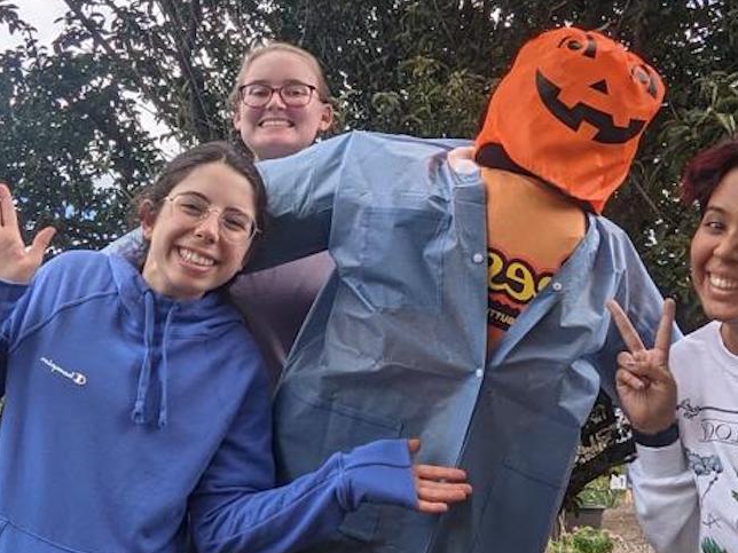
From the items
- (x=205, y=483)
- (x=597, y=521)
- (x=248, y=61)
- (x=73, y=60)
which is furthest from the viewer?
(x=597, y=521)

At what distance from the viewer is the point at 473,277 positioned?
1.84 metres

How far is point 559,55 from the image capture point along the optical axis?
1.89m

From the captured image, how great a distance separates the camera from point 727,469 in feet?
5.78

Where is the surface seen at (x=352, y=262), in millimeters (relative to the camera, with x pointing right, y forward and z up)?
(-31, 1881, 26)

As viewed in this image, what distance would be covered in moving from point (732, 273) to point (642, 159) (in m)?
1.50

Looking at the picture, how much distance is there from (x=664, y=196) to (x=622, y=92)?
4.45 ft

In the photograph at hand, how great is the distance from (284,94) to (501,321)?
33.2 inches

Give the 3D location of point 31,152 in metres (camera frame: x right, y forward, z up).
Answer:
(-1.23, 3.62, 0.45)

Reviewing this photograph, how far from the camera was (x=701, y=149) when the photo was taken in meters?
2.70

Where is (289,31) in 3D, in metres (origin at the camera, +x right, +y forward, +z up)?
(-0.30, 3.78, 0.93)

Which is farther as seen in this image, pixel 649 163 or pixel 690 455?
pixel 649 163

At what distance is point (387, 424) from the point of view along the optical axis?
1.85m

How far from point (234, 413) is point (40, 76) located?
241cm

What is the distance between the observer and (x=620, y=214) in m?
3.26

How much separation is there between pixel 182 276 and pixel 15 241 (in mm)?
295

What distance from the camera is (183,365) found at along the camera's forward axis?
70.9 inches

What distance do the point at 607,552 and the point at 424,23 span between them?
18.0 ft

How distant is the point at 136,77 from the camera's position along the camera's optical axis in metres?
3.80

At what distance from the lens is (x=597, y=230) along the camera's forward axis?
1.98 m

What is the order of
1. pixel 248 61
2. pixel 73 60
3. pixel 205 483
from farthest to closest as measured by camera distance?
pixel 73 60 → pixel 248 61 → pixel 205 483

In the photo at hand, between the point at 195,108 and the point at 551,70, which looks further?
the point at 195,108

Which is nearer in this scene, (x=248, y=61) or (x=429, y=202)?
(x=429, y=202)
